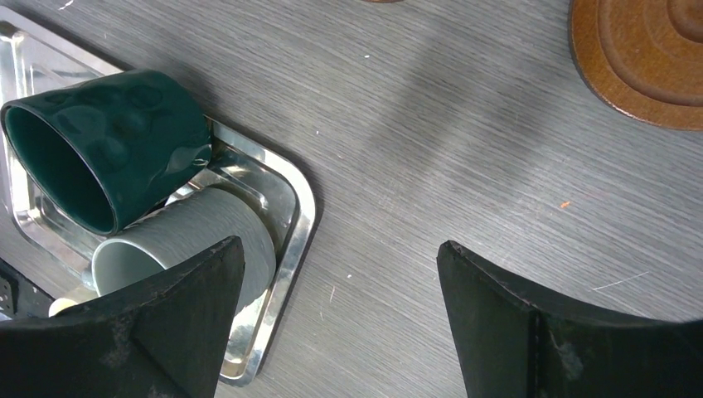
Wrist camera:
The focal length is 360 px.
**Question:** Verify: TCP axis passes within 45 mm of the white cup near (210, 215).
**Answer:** no

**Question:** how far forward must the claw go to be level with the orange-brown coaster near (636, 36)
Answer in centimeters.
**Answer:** About 7.2 cm along the axis.

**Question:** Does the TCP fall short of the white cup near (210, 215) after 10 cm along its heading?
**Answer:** no

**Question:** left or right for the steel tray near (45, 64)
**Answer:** I'd say left.

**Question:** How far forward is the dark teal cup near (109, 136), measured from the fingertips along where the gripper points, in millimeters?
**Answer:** 78 mm in the pointing direction.

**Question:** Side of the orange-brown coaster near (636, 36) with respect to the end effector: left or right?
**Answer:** Easy: right.

